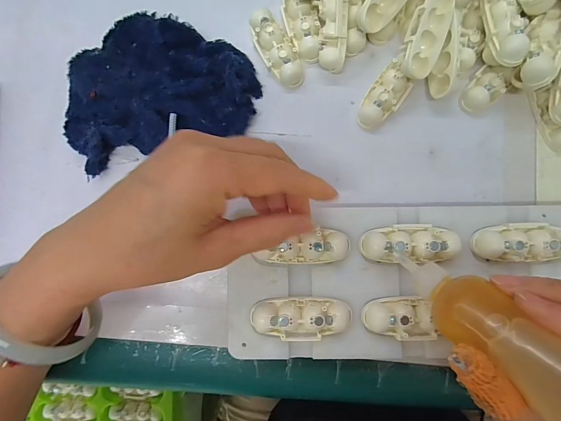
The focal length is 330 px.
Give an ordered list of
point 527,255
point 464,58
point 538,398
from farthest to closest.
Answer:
1. point 464,58
2. point 527,255
3. point 538,398

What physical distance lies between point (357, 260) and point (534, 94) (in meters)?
0.182

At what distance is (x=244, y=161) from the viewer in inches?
5.72

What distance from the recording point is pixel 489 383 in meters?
0.138

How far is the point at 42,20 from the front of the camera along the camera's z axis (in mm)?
257

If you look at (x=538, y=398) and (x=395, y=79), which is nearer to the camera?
(x=538, y=398)

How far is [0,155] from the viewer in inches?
9.77

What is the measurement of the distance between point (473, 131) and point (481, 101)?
21 millimetres

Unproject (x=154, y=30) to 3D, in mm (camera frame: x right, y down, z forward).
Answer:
(-95, -135, 243)

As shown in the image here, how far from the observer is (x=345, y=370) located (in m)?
0.233

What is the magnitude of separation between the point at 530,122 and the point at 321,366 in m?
0.238

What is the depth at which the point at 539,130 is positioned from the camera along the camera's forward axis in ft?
0.778

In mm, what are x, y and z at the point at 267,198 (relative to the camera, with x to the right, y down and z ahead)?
(-7, -7, 196)

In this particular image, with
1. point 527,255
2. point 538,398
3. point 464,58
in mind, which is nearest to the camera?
point 538,398

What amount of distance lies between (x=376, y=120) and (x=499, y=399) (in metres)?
0.178

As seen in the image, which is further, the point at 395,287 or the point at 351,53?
the point at 351,53

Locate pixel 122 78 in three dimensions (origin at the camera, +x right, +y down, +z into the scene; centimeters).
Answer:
(-11.3, -9.5, 23.3)

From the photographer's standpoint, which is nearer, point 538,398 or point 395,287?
point 538,398

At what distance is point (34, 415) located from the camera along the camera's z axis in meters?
0.378

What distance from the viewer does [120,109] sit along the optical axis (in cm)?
23.5

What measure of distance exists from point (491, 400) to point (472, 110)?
0.190 metres

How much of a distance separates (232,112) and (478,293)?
192mm

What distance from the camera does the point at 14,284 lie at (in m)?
0.151
